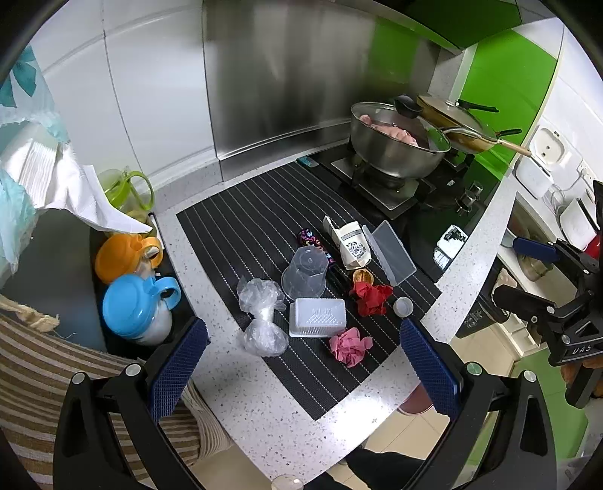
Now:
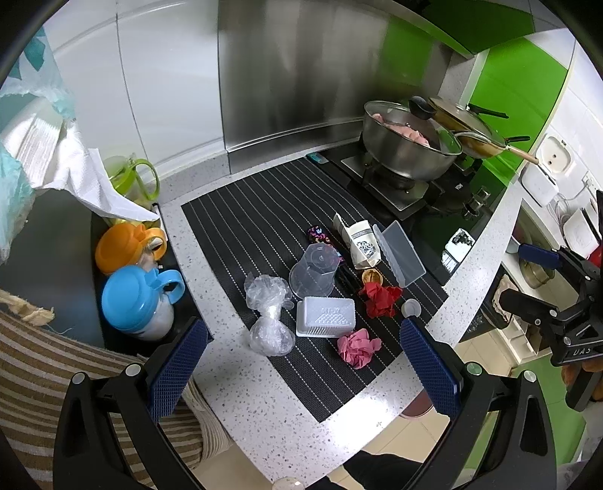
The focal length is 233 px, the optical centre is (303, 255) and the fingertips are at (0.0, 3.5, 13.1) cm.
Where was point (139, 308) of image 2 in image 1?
[138, 315]
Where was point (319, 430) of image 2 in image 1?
[315, 427]
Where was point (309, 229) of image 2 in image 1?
[299, 232]
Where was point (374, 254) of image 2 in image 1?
[364, 255]
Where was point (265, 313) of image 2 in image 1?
[258, 315]
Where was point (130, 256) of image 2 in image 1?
[128, 266]
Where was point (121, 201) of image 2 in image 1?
[117, 215]
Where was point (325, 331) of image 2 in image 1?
[317, 331]
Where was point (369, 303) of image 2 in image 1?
[360, 302]
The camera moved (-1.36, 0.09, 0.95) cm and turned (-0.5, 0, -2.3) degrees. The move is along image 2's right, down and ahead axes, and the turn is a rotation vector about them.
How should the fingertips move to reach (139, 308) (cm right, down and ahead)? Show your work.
Match in image 1: (138, 315)
Lens distortion: too large to triangulate
Estimated depth ≈ 21.1 cm
Right of the camera ≈ -18.6 cm
Down from the camera ≈ 6.0 cm
From the fingertips = (right, down, depth) − fingertips = (-18.6, 6.0, 21.1) − (0.0, 3.5, 13.1) = (-18.6, 2.5, 8.0) cm
Between the fingers? no
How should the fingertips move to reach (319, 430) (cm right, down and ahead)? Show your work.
Match in image 1: (315, 427)
Lens distortion: too large to triangulate
Estimated depth ≈ 23.4 cm
Right of the camera ≈ 2.0 cm
Down from the camera ≈ 22.1 cm
From the fingertips = (right, down, depth) − fingertips = (2.0, 22.1, 23.4) − (0.0, 3.5, 13.1) = (2.0, 18.6, 10.3) cm
Between the fingers? no
